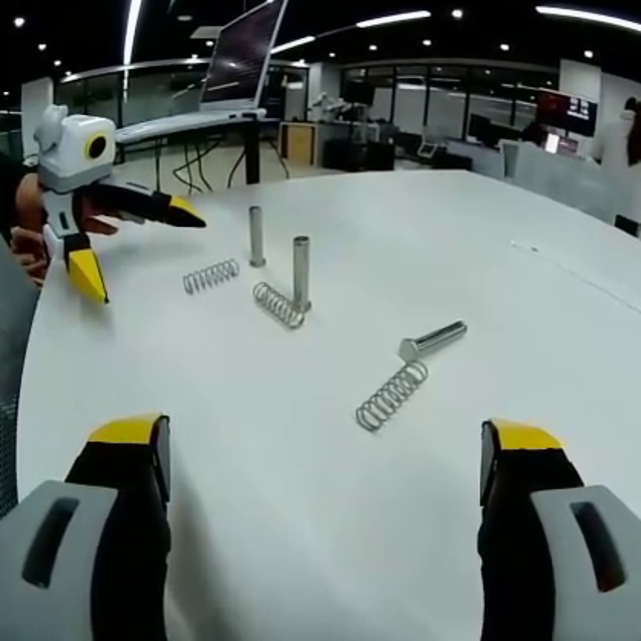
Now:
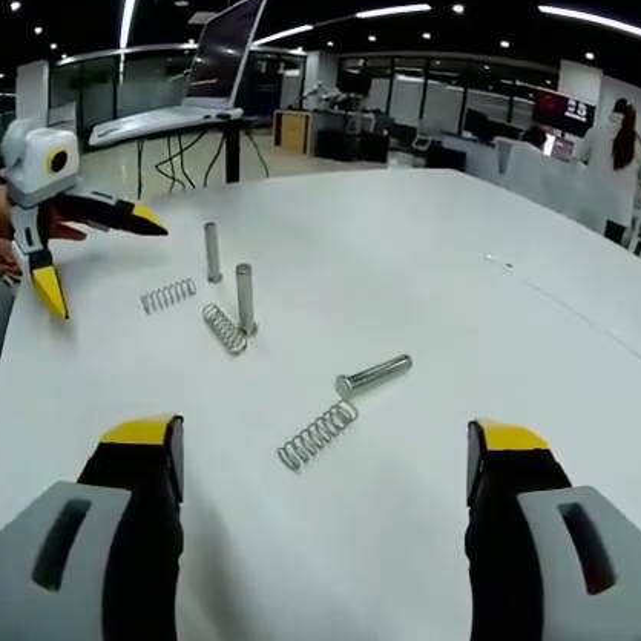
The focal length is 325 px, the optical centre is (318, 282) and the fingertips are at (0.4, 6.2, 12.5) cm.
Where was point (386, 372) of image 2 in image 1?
[447, 337]
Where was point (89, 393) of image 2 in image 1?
[132, 374]
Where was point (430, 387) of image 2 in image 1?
[481, 356]
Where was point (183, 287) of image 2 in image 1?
[226, 267]
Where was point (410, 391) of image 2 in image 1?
[466, 358]
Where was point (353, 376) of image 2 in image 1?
[418, 339]
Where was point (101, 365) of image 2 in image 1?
[142, 349]
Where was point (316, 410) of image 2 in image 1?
[384, 374]
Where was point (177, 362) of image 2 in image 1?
[229, 338]
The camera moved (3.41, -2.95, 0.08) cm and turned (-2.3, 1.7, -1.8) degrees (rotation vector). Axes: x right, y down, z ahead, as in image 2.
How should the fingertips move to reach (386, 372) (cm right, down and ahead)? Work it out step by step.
Same point in image 1: (447, 337)
Lens distortion: too large to triangulate
Estimated depth ≈ 21.8 cm
Right of the camera ≈ 4.7 cm
Down from the camera ≈ 6.3 cm
Offset = (right, down, depth) - fingertips = (4.7, 6.3, 21.8) - (0.4, 6.2, 12.5) = (4.3, 0.1, 9.3) cm
If I closed now, would that point be between the fingertips? no
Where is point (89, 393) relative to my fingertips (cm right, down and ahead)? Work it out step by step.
Same point in image 1: (132, 374)
Lens distortion: too large to triangulate
Estimated depth ≈ 17.7 cm
Right of the camera ≈ -16.1 cm
Down from the camera ≈ 7.8 cm
Offset = (right, down, depth) - fingertips = (-16.1, 7.8, 17.7) - (0.4, 6.2, 12.5) = (-16.5, 1.6, 5.2) cm
If I closed now, would that point be between the fingertips? no
